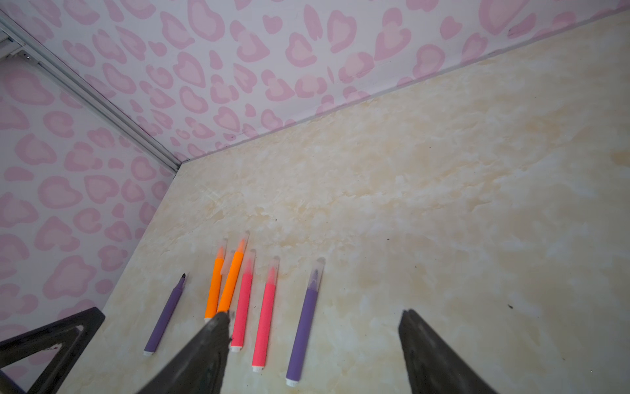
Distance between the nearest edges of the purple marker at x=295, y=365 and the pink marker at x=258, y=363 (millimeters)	37 mm
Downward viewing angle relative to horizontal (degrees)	47°
